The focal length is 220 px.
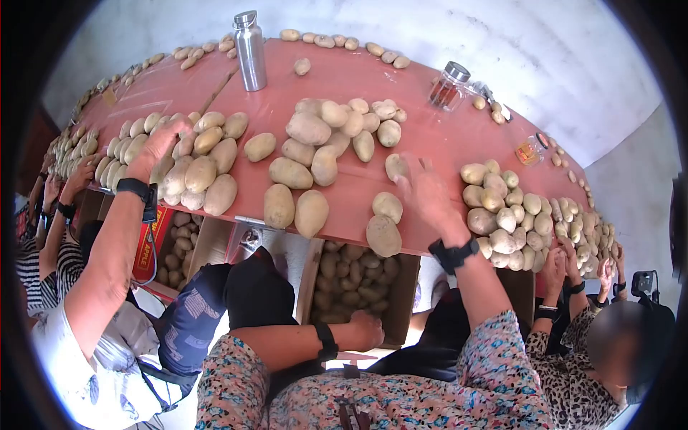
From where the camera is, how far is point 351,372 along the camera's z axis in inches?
14.57

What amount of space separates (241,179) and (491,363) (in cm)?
55.4

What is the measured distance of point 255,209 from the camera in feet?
1.385

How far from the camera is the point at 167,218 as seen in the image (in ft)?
1.958

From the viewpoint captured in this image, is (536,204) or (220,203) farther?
(536,204)

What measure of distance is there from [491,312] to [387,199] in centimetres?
27.4

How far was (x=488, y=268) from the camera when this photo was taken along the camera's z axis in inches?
12.05

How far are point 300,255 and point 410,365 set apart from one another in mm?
542

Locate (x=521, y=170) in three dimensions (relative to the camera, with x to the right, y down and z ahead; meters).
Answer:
(0.629, -0.217, 0.620)

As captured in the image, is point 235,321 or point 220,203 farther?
point 220,203

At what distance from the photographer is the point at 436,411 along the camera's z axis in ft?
0.617

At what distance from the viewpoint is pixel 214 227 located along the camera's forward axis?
54.0cm

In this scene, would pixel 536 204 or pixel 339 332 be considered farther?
pixel 536 204

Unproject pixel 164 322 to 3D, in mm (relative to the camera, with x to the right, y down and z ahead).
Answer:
(-450, 224, 348)

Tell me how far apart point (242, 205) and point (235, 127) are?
18.2 centimetres

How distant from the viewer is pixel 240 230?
0.764 m

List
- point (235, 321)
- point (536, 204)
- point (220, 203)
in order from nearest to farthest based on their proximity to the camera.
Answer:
point (235, 321)
point (220, 203)
point (536, 204)

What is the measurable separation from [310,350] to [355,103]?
51.5 centimetres

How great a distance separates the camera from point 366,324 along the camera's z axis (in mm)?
389

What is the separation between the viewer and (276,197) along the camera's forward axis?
1.179ft

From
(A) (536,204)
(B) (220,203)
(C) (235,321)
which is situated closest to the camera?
(C) (235,321)

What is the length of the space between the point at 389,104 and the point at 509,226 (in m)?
0.398

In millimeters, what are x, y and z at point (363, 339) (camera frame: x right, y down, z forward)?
(19, 195, 355)
